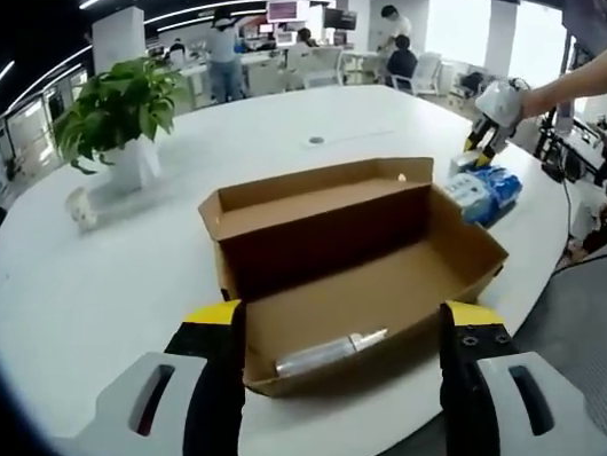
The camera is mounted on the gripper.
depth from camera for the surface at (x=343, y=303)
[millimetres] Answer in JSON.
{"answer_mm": 284}
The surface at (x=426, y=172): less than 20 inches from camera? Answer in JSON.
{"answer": true}
